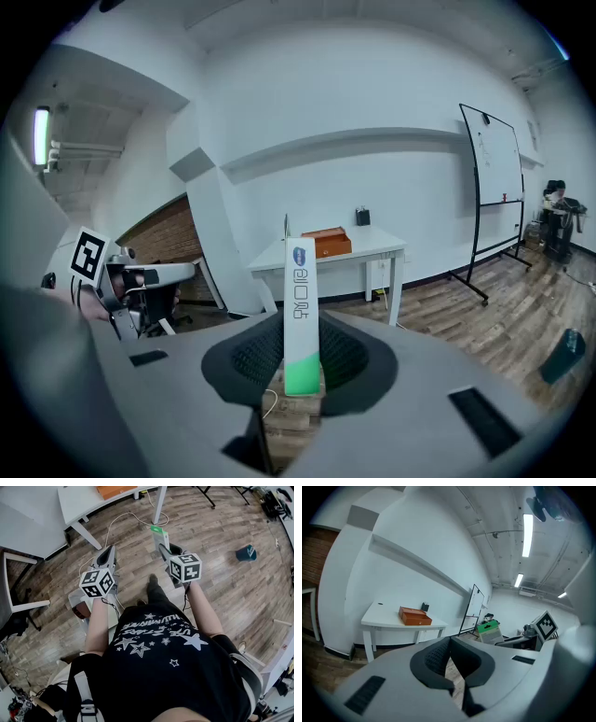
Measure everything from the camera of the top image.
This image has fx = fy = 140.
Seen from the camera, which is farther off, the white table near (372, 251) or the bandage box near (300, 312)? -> That would be the white table.
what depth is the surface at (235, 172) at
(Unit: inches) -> It's about 50 in away.
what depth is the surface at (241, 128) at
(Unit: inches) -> Approximately 40 in.
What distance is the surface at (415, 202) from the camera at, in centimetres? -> That's 114 cm.
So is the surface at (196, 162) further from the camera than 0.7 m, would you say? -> yes
